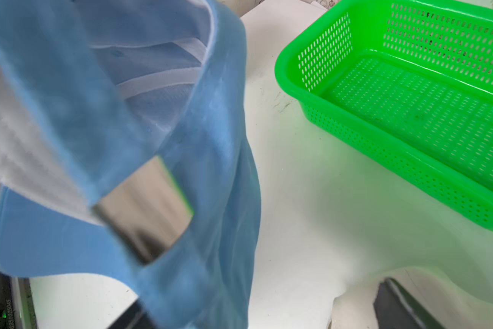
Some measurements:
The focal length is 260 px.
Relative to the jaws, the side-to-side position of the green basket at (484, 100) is 0.317 m right.
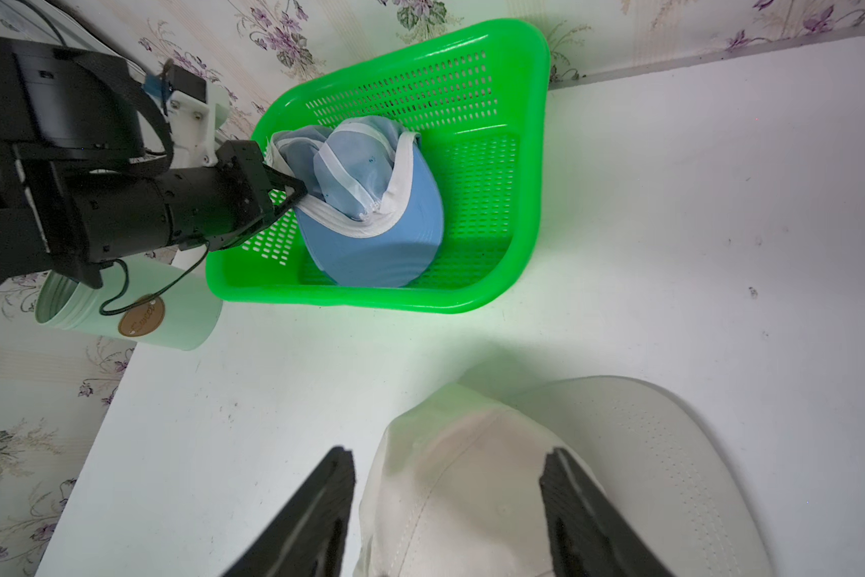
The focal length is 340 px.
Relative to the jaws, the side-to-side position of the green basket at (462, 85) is 0.020 m right.
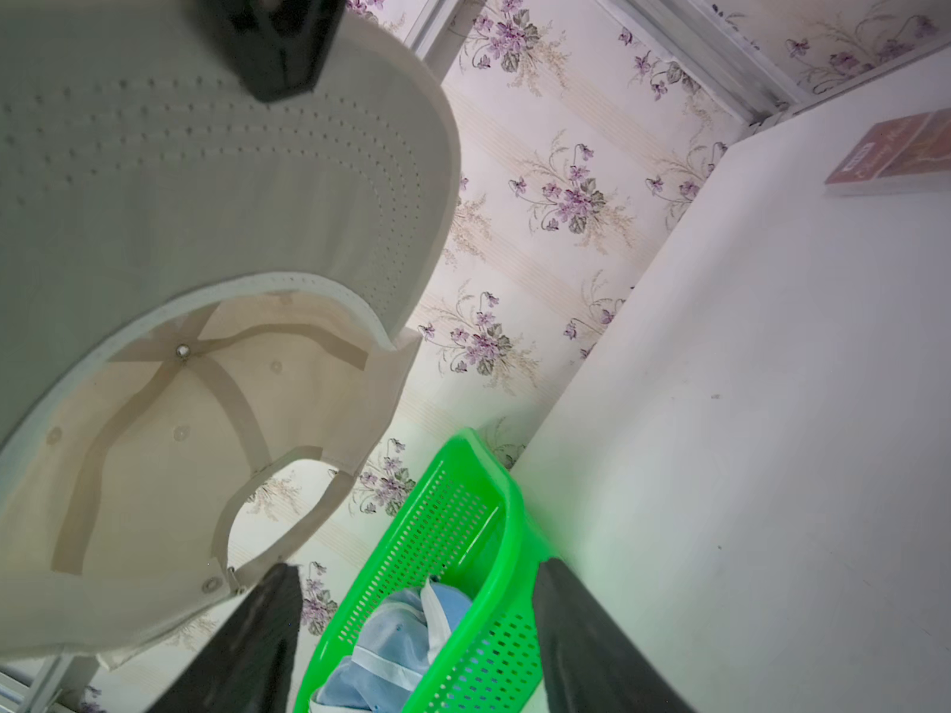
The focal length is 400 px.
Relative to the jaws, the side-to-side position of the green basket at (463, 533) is 0.057 m right.
